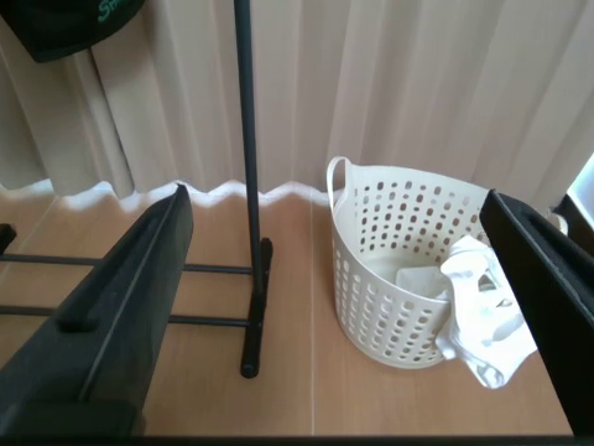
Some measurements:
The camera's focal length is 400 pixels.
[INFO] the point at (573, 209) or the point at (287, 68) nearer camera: The point at (287, 68).
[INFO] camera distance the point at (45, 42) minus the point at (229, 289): -398mm.
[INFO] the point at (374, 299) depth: 759mm.
